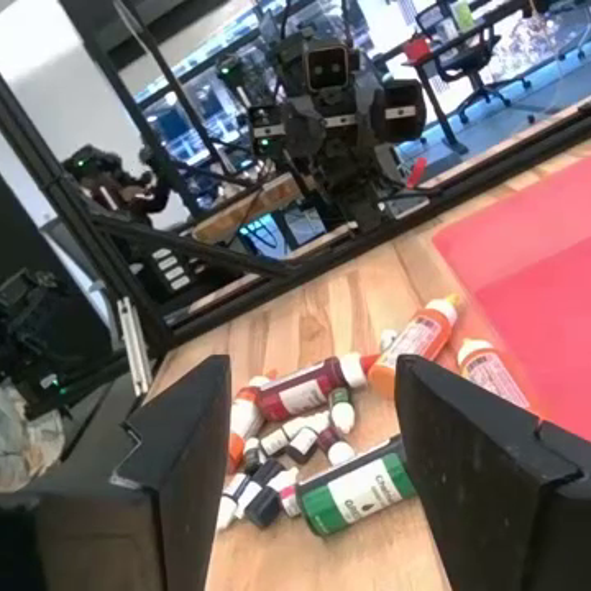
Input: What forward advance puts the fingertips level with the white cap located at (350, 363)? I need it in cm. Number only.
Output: 30.2
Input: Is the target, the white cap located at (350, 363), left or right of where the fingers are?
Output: right
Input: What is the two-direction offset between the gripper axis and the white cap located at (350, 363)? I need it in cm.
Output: right: 5.3, down: 15.5
